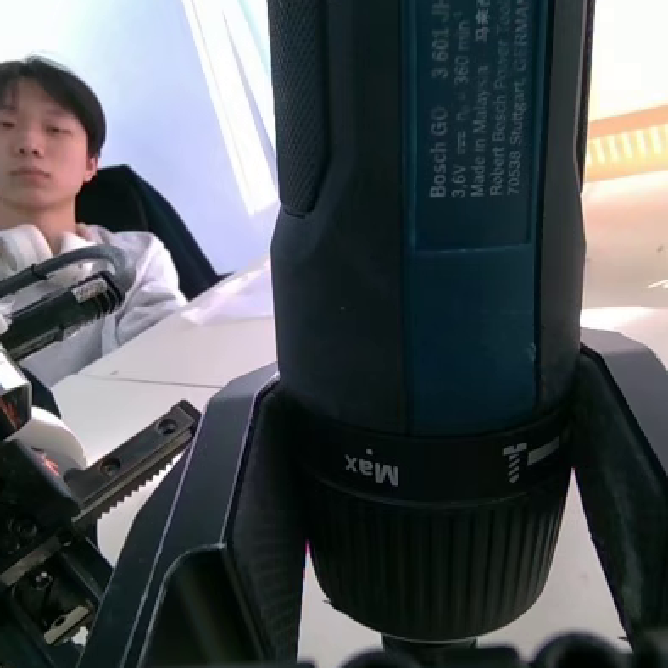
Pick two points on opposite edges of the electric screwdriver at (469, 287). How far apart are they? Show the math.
Physical size ≈ 3.5 cm
Endpoints: (273, 287), (580, 287)
Apparent size = 580 - 273 = 307 px
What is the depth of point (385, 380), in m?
0.071
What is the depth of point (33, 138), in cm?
97.6
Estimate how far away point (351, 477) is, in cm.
7.8
